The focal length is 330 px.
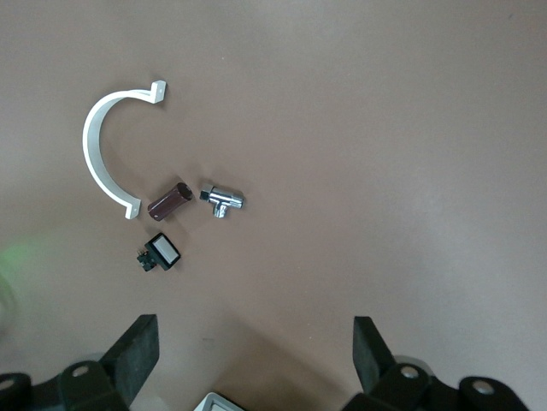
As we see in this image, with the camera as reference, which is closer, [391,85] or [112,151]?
[391,85]

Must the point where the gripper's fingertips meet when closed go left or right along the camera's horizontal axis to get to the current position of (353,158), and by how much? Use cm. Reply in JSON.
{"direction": "right", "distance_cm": 10.9}

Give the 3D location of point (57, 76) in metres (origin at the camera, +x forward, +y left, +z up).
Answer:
(0.447, 0.298, 0.180)

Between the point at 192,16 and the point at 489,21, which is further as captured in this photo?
the point at 192,16

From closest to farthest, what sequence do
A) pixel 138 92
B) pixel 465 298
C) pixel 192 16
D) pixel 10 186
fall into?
pixel 192 16 → pixel 138 92 → pixel 465 298 → pixel 10 186

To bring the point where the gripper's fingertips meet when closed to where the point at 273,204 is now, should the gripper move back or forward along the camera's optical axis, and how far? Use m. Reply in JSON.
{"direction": "forward", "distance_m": 0.297}

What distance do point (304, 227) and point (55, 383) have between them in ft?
1.247

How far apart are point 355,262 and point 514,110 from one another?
26.5 cm

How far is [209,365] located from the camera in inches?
22.97

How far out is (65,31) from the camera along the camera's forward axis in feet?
1.393

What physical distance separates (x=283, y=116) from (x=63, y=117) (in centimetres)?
31.4

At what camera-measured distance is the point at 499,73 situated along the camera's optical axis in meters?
0.367

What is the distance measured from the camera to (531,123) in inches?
14.89

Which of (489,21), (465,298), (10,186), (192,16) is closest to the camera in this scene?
(489,21)

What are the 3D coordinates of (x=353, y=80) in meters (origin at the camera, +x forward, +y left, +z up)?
(0.392, -0.092, 0.153)

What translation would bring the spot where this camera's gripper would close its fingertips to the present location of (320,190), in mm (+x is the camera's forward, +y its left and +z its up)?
(280, -69, 87)

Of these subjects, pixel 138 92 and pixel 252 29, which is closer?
pixel 252 29

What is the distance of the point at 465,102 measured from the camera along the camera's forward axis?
0.381 metres

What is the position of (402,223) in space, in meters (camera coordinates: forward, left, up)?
(0.442, -0.168, -0.020)

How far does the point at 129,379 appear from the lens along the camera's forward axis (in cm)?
12.2

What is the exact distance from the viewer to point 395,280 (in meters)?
0.472

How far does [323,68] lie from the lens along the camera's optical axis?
0.393 meters

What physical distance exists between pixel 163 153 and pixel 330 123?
231mm

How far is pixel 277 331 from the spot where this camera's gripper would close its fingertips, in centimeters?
39.5

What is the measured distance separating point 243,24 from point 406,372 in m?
0.402

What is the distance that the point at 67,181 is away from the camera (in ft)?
1.641

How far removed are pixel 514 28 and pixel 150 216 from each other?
1.671 feet
